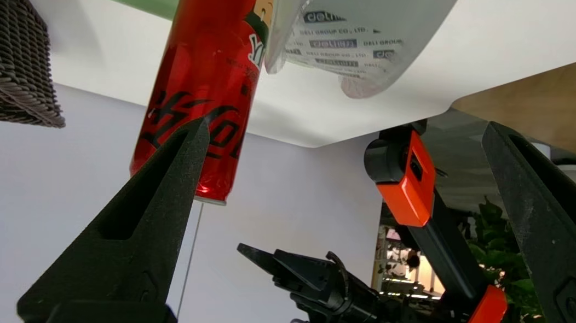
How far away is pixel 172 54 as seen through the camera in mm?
196

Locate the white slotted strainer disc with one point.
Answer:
(366, 10)

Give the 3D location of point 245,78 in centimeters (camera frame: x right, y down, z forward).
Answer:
(-2.4, -4.7, 20.2)

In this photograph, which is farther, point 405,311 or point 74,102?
point 74,102

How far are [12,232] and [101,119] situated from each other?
0.22 metres

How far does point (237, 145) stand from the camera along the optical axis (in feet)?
0.67

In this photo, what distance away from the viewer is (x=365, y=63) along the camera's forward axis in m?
0.10

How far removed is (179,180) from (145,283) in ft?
0.09

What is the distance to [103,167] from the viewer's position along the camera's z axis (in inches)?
25.85

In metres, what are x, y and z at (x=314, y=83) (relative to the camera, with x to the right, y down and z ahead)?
(0.031, -0.089, 0.401)

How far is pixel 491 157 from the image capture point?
4.25 inches

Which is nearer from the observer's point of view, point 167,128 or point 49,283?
point 49,283

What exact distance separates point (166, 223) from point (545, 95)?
2.28 m

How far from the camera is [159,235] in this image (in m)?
0.09

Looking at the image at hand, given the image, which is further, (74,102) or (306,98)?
(74,102)

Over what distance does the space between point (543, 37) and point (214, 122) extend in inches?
8.79

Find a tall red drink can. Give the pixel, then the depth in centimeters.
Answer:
(205, 76), 18.9 centimeters

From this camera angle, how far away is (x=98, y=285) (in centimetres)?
6.6

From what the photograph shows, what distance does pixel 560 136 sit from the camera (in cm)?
233.2
